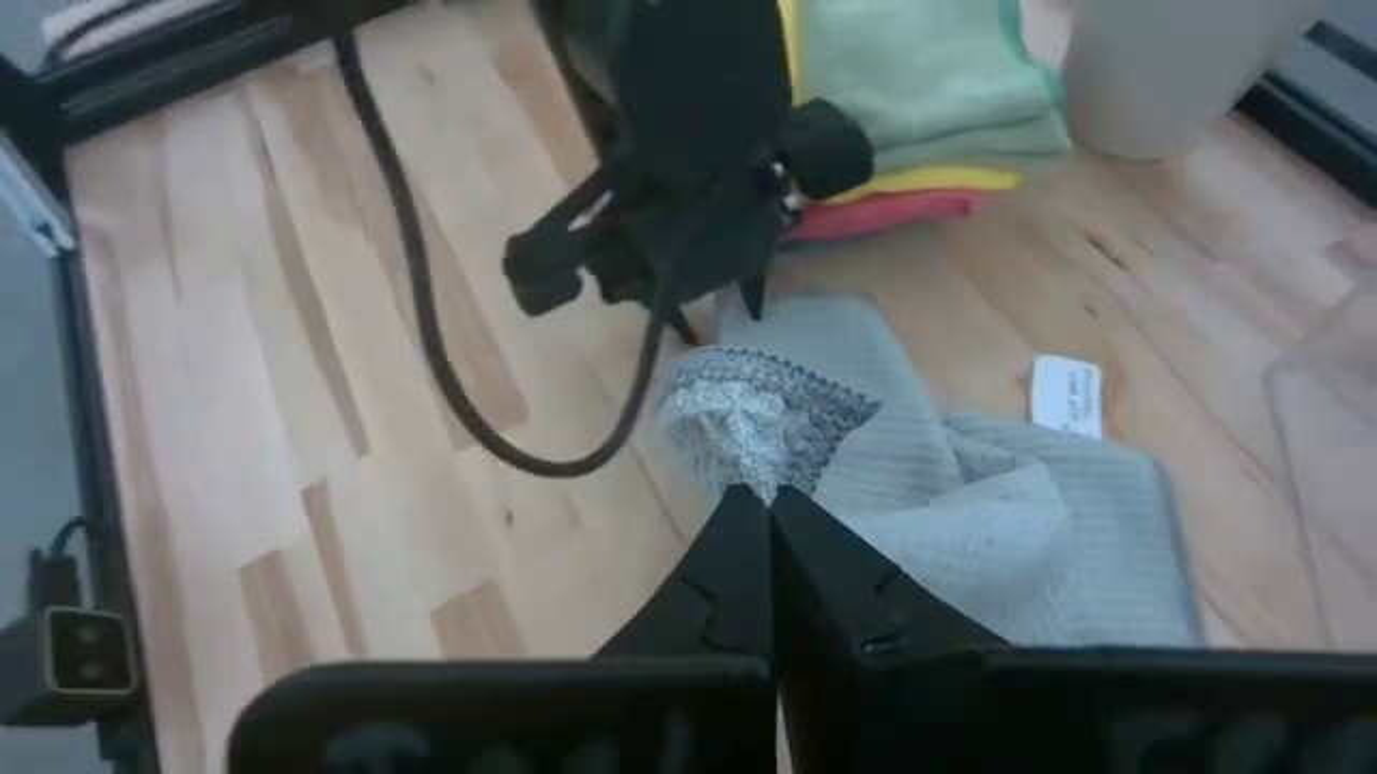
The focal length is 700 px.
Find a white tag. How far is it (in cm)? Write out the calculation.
Location: (1063, 398)
Endpoints: (1031, 396), (1100, 396)
Apparent span = 1100 - 1031 = 69 px
Real span ≈ 3.7 cm
Depth = focal length * real span / apparent span = 700 * 3.7 / 69 = 37.5 cm
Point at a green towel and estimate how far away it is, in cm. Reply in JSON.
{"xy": [919, 63], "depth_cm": 35.9}
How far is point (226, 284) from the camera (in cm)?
46.4
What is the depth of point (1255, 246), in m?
0.41
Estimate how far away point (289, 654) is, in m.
0.35
